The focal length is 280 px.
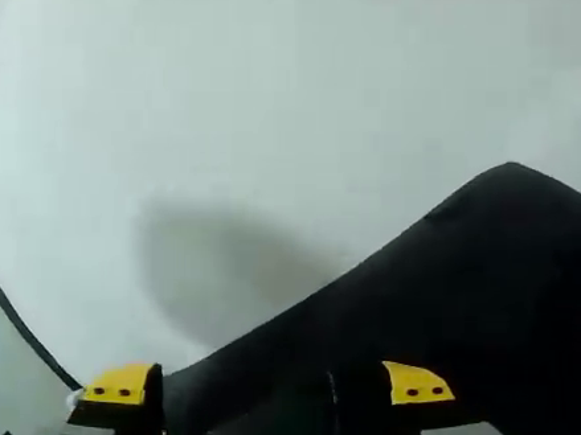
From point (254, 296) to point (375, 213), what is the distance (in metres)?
0.193

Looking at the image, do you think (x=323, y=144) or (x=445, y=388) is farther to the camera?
(x=323, y=144)

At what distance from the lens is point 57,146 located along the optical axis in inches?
13.26

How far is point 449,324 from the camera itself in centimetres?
13.9

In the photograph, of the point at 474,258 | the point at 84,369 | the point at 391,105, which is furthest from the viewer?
the point at 84,369

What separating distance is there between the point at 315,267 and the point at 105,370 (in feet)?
2.456

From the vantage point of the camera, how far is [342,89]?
0.250m

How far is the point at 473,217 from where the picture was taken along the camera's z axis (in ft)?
0.640

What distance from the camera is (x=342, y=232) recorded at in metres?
0.307

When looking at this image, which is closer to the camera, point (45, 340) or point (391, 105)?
point (391, 105)

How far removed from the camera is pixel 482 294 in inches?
5.34

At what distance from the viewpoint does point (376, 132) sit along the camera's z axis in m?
0.260

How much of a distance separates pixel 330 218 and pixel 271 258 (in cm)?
8.8

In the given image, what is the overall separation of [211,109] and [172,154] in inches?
2.93

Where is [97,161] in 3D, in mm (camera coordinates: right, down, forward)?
(-279, -87, 333)

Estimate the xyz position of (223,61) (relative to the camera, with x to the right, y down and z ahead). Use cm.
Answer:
(-6.8, -16.7, 25.7)

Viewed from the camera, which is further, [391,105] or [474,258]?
[391,105]

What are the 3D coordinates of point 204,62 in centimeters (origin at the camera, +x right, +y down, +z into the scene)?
(-9.0, -17.0, 26.1)

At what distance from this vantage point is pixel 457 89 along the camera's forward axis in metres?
0.223

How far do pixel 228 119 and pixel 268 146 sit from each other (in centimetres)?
5.2

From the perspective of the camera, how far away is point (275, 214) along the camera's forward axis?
0.314 metres

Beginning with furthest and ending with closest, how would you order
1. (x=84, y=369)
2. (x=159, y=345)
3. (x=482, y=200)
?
(x=84, y=369) > (x=159, y=345) > (x=482, y=200)

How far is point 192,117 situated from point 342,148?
0.547 feet
